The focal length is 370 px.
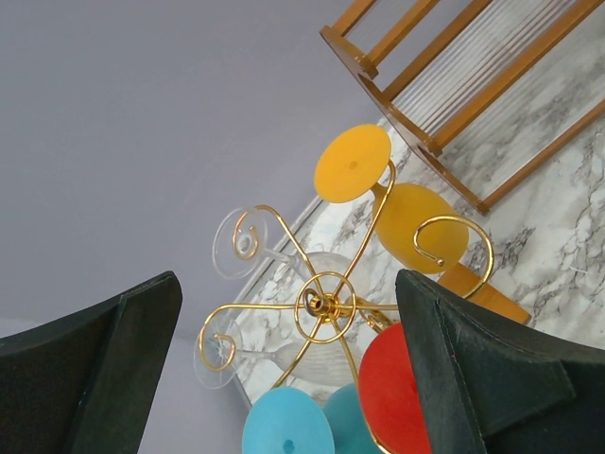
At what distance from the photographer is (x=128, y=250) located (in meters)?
0.628

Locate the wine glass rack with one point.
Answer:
(324, 305)

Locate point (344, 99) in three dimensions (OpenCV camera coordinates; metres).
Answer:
(0.072, -0.246, 0.690)

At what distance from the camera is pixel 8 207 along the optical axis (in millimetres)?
495

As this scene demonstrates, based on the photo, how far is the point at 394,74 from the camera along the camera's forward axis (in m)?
0.641

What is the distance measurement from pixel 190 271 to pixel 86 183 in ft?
0.858

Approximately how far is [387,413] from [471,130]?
0.536 m

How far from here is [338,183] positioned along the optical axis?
0.310 metres

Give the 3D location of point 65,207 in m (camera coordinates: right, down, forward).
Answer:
(-0.350, -0.036, 0.535)

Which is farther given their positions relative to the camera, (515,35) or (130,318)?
(515,35)

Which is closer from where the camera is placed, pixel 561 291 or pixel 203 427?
pixel 561 291

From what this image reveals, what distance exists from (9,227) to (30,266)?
7.4 cm

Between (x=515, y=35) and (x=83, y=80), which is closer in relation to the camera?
(x=83, y=80)

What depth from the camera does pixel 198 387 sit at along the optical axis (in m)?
0.714

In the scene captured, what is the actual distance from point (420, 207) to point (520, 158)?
312mm

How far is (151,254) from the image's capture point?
0.657 m

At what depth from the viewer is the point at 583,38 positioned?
55.4cm

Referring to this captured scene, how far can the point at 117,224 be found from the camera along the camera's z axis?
1.945 ft
